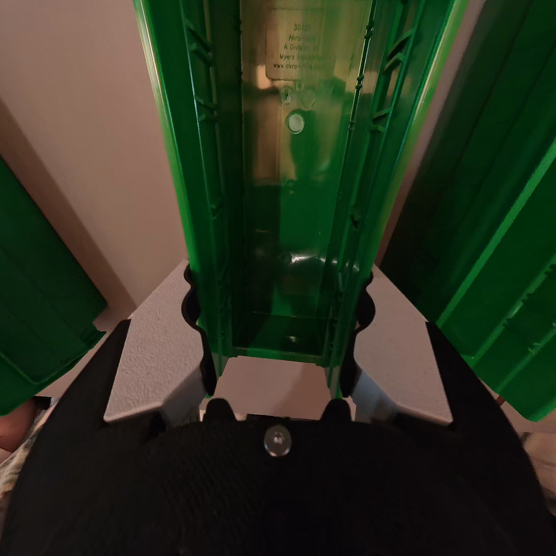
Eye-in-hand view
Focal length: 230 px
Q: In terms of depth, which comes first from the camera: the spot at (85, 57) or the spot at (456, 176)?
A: The spot at (456, 176)
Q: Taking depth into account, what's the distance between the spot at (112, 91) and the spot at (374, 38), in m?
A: 0.175 meters
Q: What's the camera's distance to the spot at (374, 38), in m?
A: 0.120 meters
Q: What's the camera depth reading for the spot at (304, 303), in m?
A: 0.213 meters
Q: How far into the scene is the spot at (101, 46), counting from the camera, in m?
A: 0.155 meters
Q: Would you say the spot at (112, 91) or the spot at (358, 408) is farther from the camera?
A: The spot at (112, 91)
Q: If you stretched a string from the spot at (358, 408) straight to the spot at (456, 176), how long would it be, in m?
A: 0.133 meters
